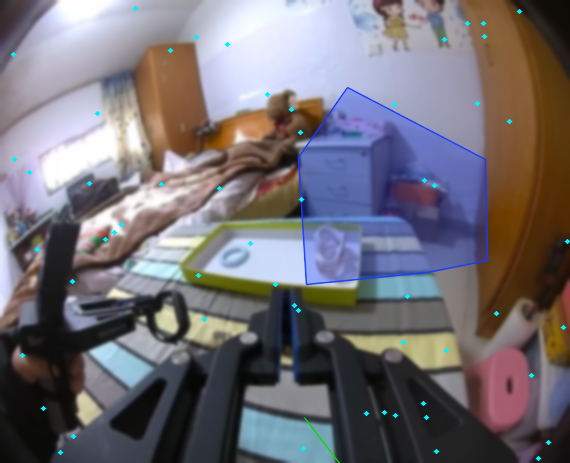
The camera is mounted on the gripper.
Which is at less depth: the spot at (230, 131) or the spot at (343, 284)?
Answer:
the spot at (343, 284)
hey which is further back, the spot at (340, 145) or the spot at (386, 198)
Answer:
the spot at (386, 198)
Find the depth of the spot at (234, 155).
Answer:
1254 mm
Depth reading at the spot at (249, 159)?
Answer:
1125 mm
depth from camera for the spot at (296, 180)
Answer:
1160 mm
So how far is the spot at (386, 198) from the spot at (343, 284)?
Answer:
988 mm
